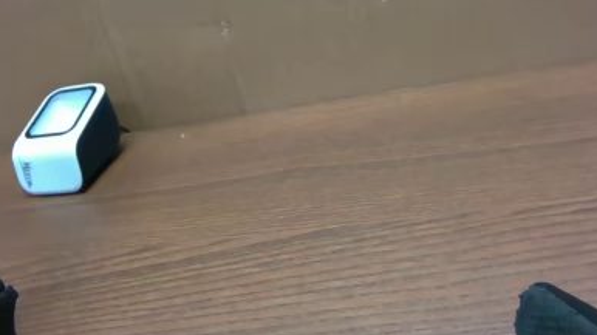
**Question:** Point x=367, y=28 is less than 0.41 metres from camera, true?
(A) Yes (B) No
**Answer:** (B) No

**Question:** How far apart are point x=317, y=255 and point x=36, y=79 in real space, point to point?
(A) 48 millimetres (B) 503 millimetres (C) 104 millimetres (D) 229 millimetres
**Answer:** (B) 503 millimetres

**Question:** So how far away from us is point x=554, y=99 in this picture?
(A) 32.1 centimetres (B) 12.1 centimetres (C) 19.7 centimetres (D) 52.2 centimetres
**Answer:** (D) 52.2 centimetres

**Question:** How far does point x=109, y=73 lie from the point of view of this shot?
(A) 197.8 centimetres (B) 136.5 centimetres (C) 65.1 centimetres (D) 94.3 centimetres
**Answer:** (C) 65.1 centimetres

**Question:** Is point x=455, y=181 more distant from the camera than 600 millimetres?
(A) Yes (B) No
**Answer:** (B) No

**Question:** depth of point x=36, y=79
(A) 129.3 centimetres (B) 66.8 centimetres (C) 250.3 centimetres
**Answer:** (B) 66.8 centimetres

